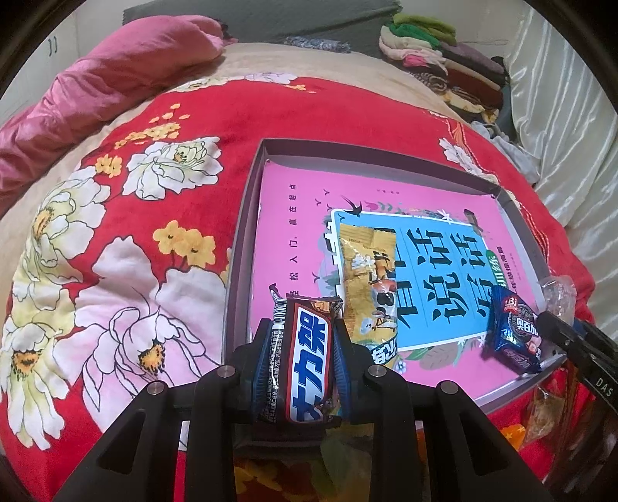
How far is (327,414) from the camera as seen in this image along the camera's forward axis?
85 mm

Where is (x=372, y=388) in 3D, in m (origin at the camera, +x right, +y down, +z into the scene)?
(0.023, 0.042, 0.071)

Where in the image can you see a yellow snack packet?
[367,278]

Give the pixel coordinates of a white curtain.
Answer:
(571, 135)

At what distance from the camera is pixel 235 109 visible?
27.4 centimetres

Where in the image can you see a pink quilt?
(115,80)

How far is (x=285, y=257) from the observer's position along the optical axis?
160mm

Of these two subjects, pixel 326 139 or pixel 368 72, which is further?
pixel 368 72

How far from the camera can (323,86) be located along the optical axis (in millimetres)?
388

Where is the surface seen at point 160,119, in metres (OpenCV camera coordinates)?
(-0.210, -0.211, 0.254)

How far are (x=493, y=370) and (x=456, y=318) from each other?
0.057 m

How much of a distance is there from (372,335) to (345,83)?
1.965 feet

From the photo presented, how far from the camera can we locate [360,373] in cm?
7.8

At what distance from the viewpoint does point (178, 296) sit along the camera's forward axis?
0.126m

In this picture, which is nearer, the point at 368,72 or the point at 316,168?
the point at 316,168

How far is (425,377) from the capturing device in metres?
0.125

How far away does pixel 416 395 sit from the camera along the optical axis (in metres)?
0.067

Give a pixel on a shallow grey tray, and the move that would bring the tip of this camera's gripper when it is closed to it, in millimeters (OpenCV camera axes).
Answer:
(247, 201), offset (-38, -77, 21)

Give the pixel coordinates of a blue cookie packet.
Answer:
(511, 336)

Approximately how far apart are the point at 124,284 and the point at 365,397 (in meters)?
0.162

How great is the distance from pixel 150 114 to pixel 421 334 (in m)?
0.454

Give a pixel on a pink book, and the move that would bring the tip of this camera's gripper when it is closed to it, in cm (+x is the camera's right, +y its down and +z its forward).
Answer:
(293, 216), offset (-0.8, -7.2, 4.8)

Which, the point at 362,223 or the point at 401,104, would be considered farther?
the point at 401,104
